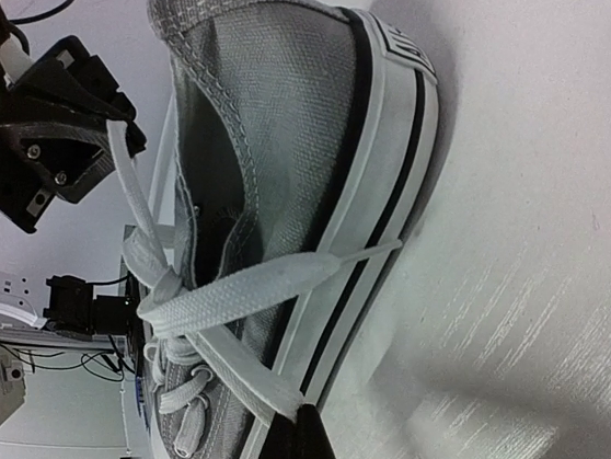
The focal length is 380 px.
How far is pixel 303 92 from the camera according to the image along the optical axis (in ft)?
0.268

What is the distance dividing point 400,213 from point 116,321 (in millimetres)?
543

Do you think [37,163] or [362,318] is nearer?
[362,318]

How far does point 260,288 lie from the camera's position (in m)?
0.087

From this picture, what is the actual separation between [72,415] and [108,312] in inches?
52.54

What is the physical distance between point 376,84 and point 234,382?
0.280 ft

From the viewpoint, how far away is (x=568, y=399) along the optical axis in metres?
0.057

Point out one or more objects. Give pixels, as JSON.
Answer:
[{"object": "flat lace strand", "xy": [253, 294]}]

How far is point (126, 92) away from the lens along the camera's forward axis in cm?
53.5

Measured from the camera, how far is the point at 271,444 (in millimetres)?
73

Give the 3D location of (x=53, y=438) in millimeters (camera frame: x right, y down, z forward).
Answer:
(-1197, 1001, 1328)

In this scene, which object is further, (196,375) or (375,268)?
(196,375)

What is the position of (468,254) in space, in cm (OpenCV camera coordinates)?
(3.9, 0.6, 8.5)

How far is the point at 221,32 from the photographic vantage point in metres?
0.082

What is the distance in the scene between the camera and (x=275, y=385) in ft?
0.301

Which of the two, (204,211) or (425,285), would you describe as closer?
(425,285)

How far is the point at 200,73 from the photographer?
8.8 cm

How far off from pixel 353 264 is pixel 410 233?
1.9 centimetres
